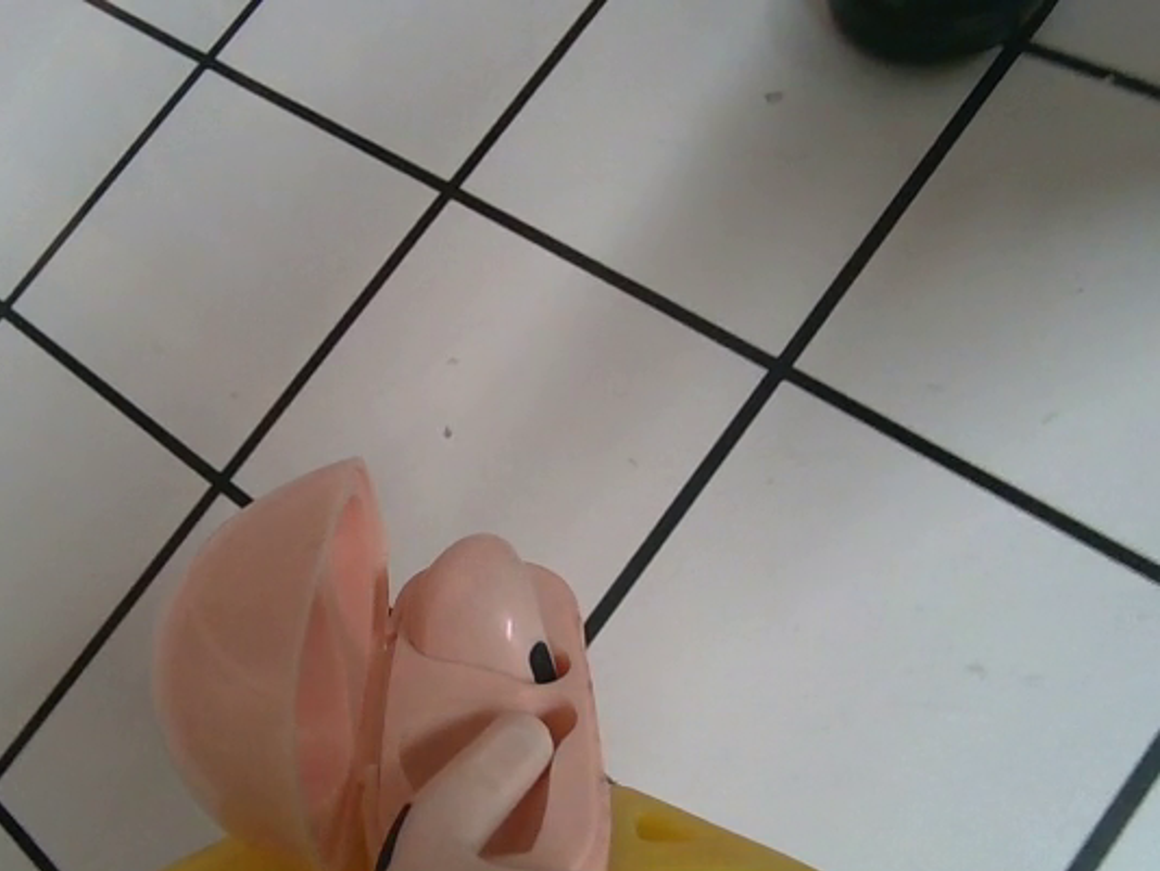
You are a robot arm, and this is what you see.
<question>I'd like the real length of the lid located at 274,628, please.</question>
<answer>About 3.3 cm.</answer>
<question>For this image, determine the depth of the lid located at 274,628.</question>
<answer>About 6.9 cm.</answer>
